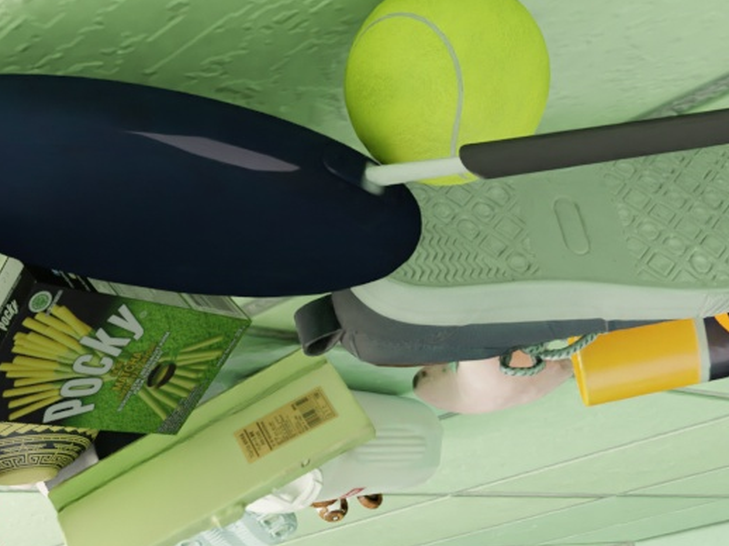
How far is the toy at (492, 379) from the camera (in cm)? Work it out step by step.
Edge pixels: (414, 395), (572, 367)
Physical size parallel to the image plane ≈ 10.6 cm
Size in the image = √((572 − 414)² + (395 − 367)²) = 160 px
Focal length ≈ 1290 px
Depth = focal length × physical size / size in the image = 1290 × 10.6 / 160 = 85.5 cm
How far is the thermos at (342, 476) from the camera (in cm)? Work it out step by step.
Edge pixels: (250, 502), (440, 465)
Physical size parallel to the image plane ≈ 13.7 cm
Size in the image = √((440 − 250)² + (502 − 465)²) = 194 px
Depth = focal length × physical size / size in the image = 1290 × 13.7 / 194 = 91.1 cm
